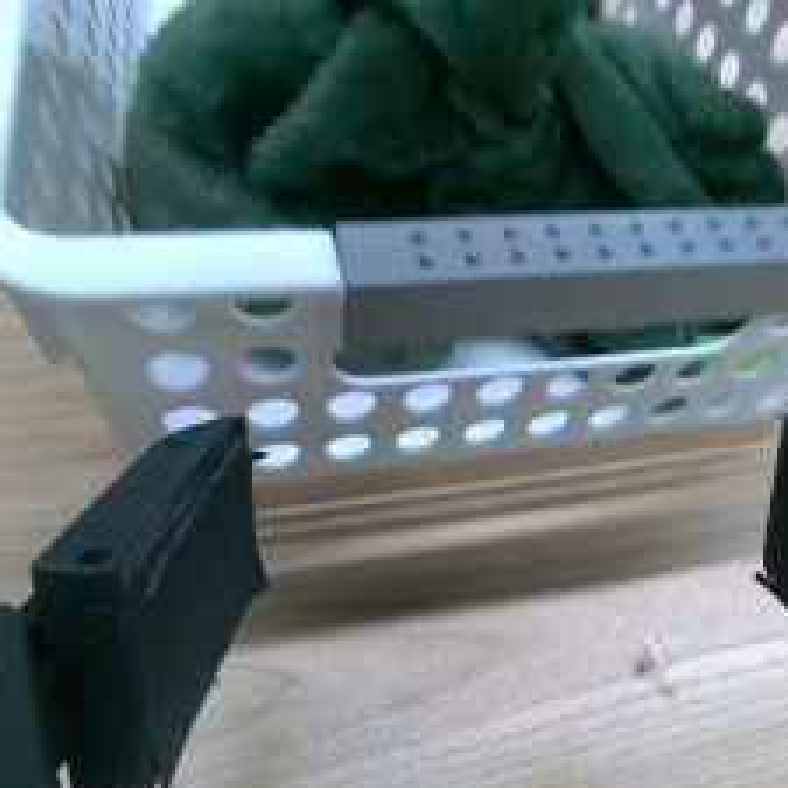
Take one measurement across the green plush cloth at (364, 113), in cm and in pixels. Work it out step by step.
True size ≈ 13.6 cm
Edge pixels: (131, 113), (761, 113)
Size in the image = 761 − 131 = 630 px
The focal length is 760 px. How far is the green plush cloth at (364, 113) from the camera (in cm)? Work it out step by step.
Distance from the camera = focal length × true size / size in the image = 760 × 13.6 / 630 = 16.4 cm
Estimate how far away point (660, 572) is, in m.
0.163
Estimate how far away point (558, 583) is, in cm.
15.9
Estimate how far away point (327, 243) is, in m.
0.100
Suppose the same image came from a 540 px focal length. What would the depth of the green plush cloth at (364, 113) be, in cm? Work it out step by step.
Distance from the camera = focal length × true size / size in the image = 540 × 13.6 / 630 = 11.7 cm
